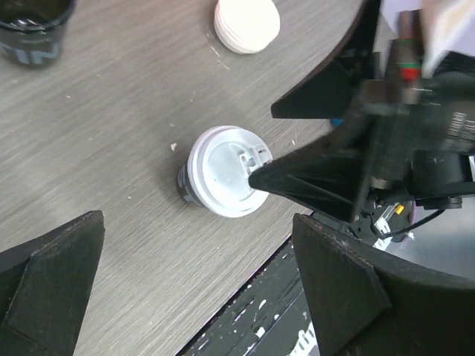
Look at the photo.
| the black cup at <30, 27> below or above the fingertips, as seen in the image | above |
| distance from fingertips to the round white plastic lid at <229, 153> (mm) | 165 |
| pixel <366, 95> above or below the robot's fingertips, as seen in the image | above |
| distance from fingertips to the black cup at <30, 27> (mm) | 232 |
